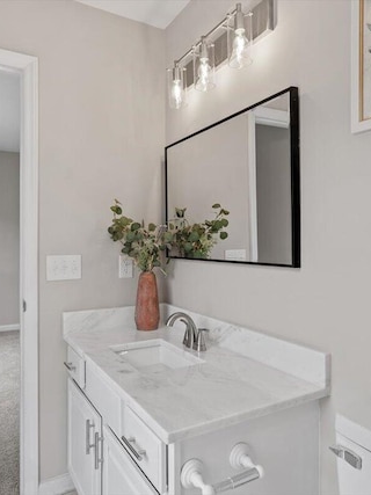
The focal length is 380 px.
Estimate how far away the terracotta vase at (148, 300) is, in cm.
192.1
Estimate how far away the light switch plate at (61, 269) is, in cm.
191.7
